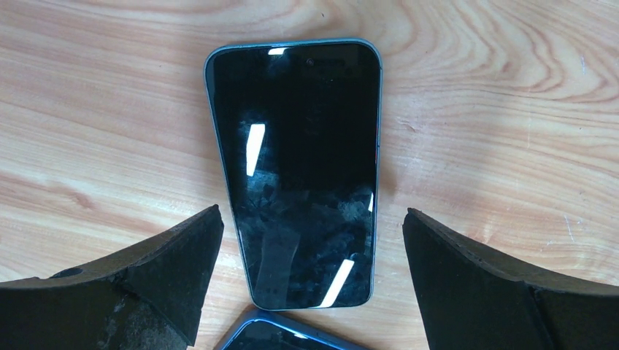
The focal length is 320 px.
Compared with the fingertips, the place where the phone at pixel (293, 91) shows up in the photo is higher.
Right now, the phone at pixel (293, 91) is 6 centimeters from the gripper tips.
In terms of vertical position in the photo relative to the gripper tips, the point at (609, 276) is further down.
